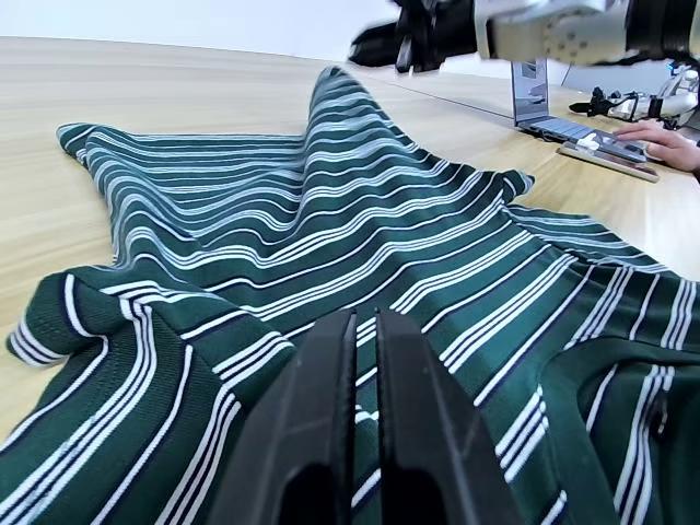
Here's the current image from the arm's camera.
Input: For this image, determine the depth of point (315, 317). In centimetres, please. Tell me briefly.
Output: The distance from the camera to point (315, 317) is 15.9 centimetres.
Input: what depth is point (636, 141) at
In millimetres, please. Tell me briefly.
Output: From where the picture was taken, point (636, 141) is about 607 millimetres away.
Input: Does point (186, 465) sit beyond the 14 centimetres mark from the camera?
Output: no
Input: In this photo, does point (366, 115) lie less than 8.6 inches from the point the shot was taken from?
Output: no
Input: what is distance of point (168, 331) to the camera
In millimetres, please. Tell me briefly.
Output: The camera sees point (168, 331) at a depth of 127 millimetres.
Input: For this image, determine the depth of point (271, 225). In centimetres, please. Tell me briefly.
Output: From the viewpoint of this photo, point (271, 225) is 21.3 centimetres away.
